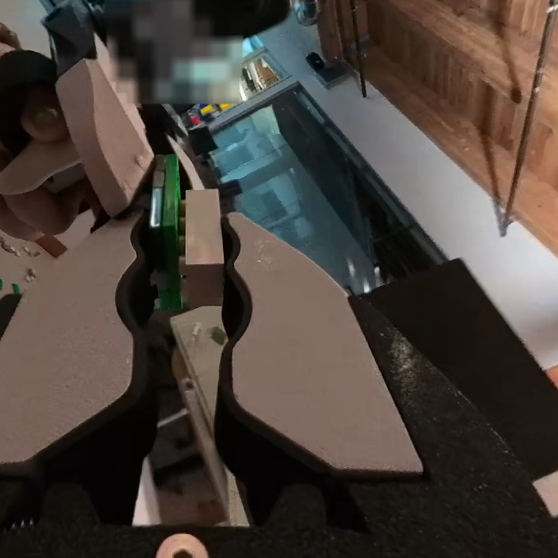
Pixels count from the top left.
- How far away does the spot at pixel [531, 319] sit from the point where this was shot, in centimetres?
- I'd estimate 408.3 cm.
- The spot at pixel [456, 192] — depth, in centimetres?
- Estimated at 479.7 cm.
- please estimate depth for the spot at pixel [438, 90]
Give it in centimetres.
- Depth: 522.9 cm.
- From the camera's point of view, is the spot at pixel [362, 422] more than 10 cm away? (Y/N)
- N.
